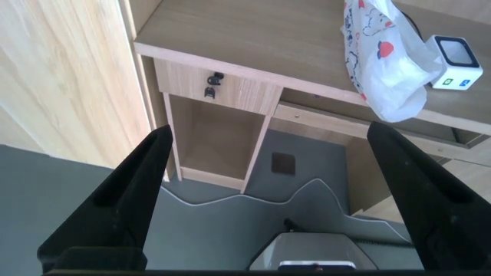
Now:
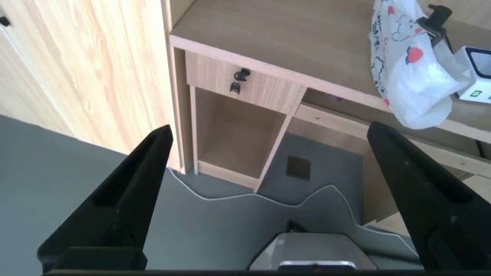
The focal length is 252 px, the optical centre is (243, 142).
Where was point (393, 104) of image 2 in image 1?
[369, 99]
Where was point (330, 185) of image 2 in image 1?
[316, 179]
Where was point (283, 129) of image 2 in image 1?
[264, 130]
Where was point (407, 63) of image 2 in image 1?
[379, 58]
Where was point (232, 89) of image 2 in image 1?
[206, 94]
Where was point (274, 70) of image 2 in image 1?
[247, 72]
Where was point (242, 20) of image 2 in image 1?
[210, 21]
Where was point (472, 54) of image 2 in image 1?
[441, 42]
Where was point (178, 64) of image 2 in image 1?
[147, 72]
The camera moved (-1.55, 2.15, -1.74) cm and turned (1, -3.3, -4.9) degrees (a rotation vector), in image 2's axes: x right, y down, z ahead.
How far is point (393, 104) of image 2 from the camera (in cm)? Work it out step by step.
Same point in image 1: (369, 99)
Lens distortion: small
With the camera's turn undone = (369, 99) rotated by (-1, 3.3, 4.9) degrees = (391, 114)
Shift in y = 114 - 104 = 10 px
Pixels from centre = 114 - 142 = -28 px
Depth = (focal length * move down - pixels from centre * move ahead) / shift = (252 * 2.15 - (-28) * (-1.74)) / 10 = (541.8 - 48.72) / 10 = 493.08 / 10 = 49.3 cm
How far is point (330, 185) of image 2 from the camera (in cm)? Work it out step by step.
Same point in image 1: (316, 179)
Lens distortion: small
With the camera's turn undone = (316, 179) rotated by (-1, 3.3, 4.9) degrees = (329, 191)
Shift in y = 191 - 185 = 6 px, too small to triangulate
Depth: about 119.6 cm
